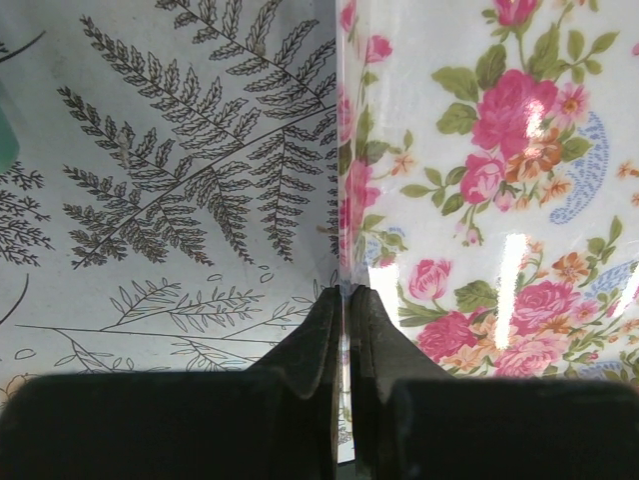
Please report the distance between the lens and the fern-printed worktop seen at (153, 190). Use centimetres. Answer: I'd estimate 12.7cm.
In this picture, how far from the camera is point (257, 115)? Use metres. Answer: The depth is 0.118m.
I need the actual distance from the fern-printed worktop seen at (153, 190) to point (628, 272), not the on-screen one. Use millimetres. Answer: Around 178mm.
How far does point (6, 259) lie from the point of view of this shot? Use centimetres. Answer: Roughly 13.4cm from the viewpoint.
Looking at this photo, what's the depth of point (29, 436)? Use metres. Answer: Looks like 0.032m.
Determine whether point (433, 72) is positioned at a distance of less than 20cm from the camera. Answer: yes
